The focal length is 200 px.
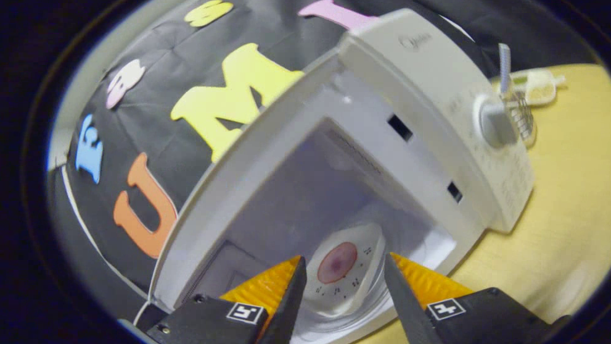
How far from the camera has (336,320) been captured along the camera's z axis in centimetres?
18.1

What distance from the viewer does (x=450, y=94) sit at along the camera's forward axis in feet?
0.318

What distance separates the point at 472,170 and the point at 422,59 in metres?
0.097

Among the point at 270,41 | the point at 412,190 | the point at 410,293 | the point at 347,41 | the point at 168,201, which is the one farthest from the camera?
the point at 270,41

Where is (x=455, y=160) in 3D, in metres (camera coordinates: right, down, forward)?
(0.108, -0.011, 0.113)

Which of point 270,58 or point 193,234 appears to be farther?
point 270,58

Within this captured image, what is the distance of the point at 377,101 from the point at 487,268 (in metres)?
0.217

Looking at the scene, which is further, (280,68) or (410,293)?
(280,68)

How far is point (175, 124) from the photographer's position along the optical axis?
487mm

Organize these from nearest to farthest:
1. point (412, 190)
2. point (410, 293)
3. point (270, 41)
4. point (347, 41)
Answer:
point (410, 293) < point (347, 41) < point (412, 190) < point (270, 41)

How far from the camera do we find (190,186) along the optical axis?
1.476ft

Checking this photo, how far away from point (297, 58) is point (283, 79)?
3.80 inches

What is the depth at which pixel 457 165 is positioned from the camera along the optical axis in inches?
4.52

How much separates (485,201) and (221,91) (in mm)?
671

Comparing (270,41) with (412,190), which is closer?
(412,190)

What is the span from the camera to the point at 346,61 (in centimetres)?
11.4

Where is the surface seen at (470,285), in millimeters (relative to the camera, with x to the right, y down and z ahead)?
(164, 133, 116)

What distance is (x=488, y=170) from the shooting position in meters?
0.102

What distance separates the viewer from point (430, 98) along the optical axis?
97 millimetres

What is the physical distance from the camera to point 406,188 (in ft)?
0.442

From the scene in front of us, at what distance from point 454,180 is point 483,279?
5.12 inches

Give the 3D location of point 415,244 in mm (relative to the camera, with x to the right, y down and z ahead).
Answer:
(119, 91, 178)

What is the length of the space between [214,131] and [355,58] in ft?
1.628
